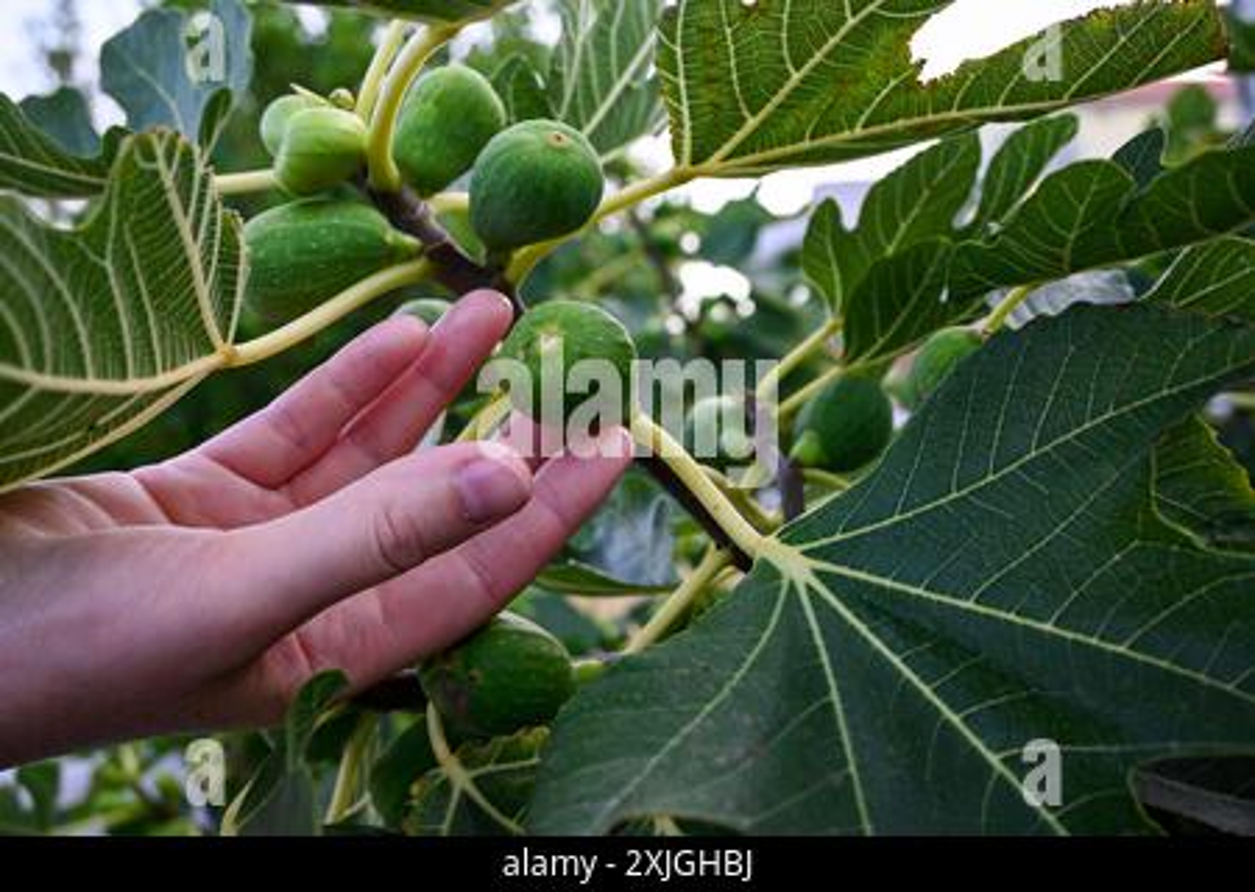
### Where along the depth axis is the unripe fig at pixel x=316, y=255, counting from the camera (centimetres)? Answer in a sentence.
It's about 56.6 centimeters away.

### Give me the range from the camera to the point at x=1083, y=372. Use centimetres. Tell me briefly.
52.1 centimeters.

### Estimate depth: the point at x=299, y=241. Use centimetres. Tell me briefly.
Around 56.9 centimeters.

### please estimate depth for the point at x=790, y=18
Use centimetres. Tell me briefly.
54.4 centimeters.

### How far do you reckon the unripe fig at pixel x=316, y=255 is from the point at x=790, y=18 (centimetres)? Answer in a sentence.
The distance is about 14.3 centimeters.

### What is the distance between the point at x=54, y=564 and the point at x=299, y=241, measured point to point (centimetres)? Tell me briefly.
Close to 11.3 centimeters.

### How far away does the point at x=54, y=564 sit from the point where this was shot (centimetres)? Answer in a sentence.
The camera is 51.9 centimeters from the point at x=54, y=564.

